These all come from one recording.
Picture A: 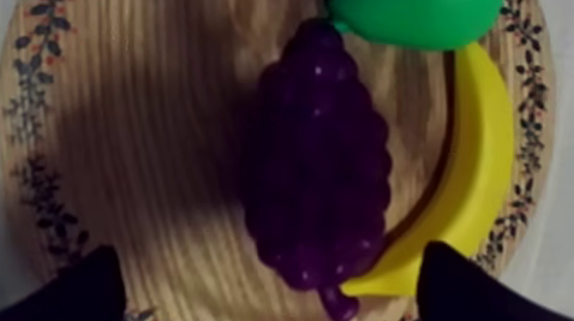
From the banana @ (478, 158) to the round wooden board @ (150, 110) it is 151 mm.
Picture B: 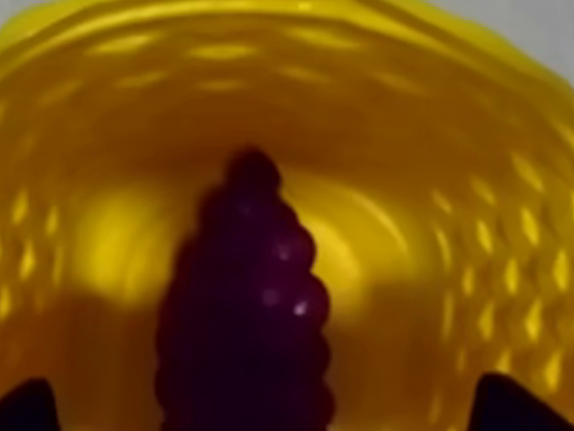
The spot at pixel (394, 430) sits 233 mm from the camera.
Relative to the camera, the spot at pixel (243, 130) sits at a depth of 210 mm.
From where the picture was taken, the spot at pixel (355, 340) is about 235 mm away.
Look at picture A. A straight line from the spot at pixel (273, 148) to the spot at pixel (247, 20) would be 57 mm long.
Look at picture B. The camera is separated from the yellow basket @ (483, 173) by 197 mm.
